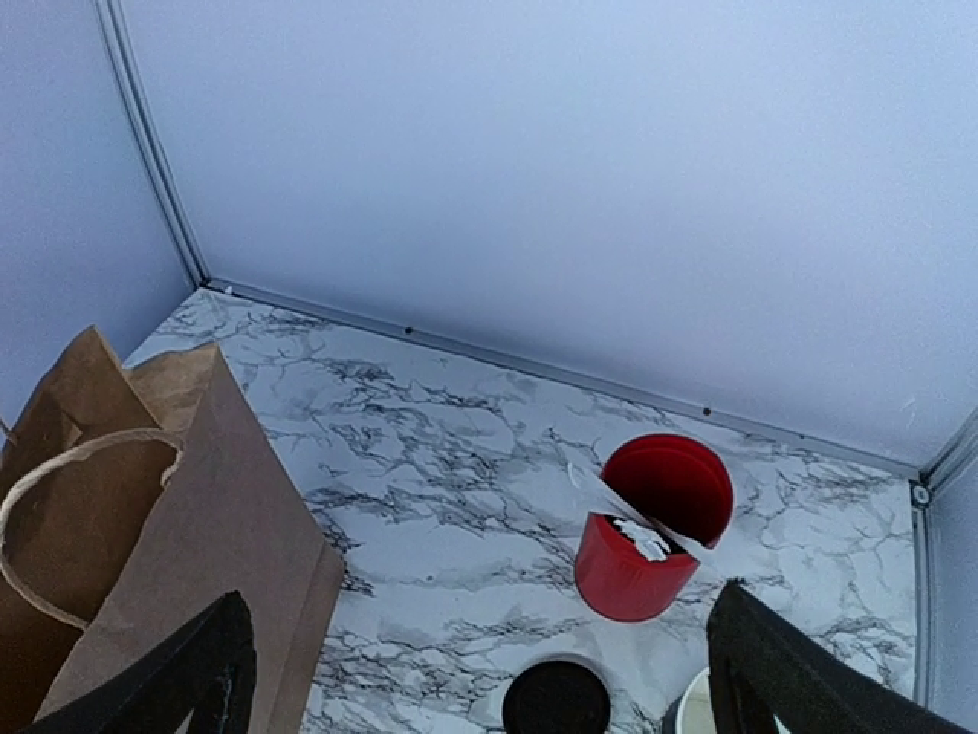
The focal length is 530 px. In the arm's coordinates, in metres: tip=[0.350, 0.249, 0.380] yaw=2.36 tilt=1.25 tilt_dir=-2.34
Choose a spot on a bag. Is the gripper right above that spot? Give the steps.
Bag: pixel (161, 505)
Going straight down, the gripper lands: below the image
Offset right in the image ≈ -0.138 m
Offset up in the image ≈ 0.064 m
Image right, in the arm's axes = (cos(yaw), sin(yaw)) = (cos(2.36), sin(2.36)) = (-0.710, 0.704)
Image up, in the arm's axes = (-sin(yaw), cos(yaw)) = (-0.704, -0.710)
Move = offset right × image right + offset up × image up = -0.138 × (-0.710, 0.704) + 0.064 × (-0.704, -0.710) = (0.053, -0.143) m
Goal = tip + move = (0.350, 0.249) + (0.053, -0.143) = (0.403, 0.106) m
Length of the move = √(0.053² + (-0.143)²) = 0.153 m
Lined up (within 0.02 m)? 0.153 ≥ 0.02, so no
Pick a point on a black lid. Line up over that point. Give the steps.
Black lid: pixel (555, 696)
Going straight down, the gripper lands: below the image
Offset right in the image ≈ 0.045 m
Offset up in the image ≈ 0.039 m
Image right, in the arm's axes = (cos(yaw), sin(yaw)) = (cos(2.36), sin(2.36)) = (-0.710, 0.704)
Image up, in the arm's axes = (-sin(yaw), cos(yaw)) = (-0.704, -0.710)
Move = offset right × image right + offset up × image up = 0.045 × (-0.710, 0.704) + 0.039 × (-0.704, -0.710) = (-0.059, 0.004) m
Goal = tip + move = (0.350, 0.249) + (-0.059, 0.004) = (0.291, 0.253) m
Length of the move = √((-0.059)² + 0.004²) = 0.059 m
Lined up before the move (within 0.02 m)? 0.059 ≥ 0.02, so no
